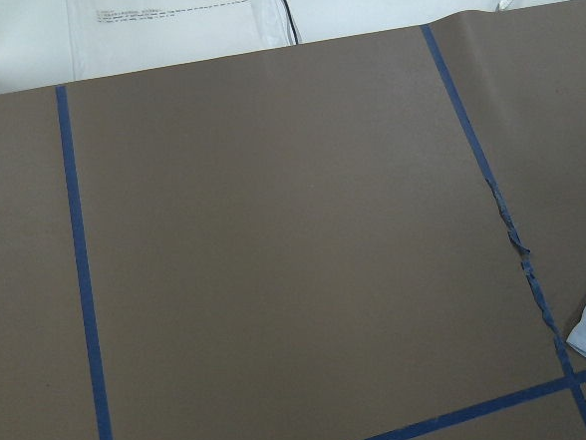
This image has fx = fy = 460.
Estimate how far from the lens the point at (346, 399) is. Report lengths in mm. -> approximately 395 millimetres
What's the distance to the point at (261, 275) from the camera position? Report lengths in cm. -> approximately 42.3 centimetres
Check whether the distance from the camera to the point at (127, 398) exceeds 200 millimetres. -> yes
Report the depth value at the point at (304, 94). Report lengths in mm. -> approximately 489 millimetres
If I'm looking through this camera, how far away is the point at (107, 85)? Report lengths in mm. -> approximately 473 millimetres
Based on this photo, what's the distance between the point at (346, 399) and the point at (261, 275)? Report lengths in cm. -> approximately 13.0 centimetres
